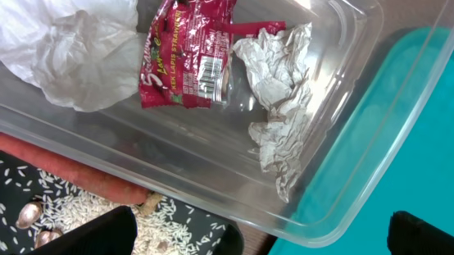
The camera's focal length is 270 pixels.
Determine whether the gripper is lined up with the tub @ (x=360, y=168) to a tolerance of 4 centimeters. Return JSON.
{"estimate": false}
